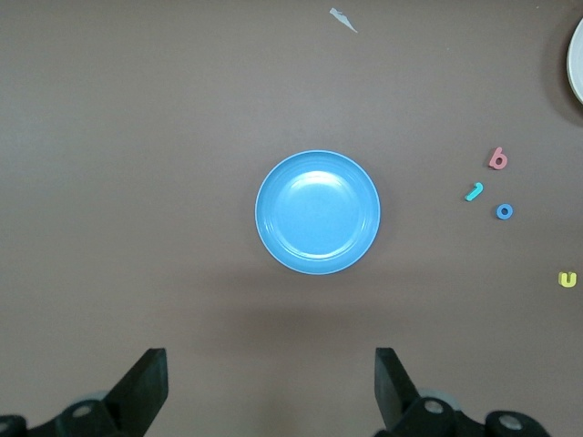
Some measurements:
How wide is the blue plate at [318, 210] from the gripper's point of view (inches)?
It measures about 7.8in.

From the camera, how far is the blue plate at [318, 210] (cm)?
Roughly 57.4cm from the viewpoint.

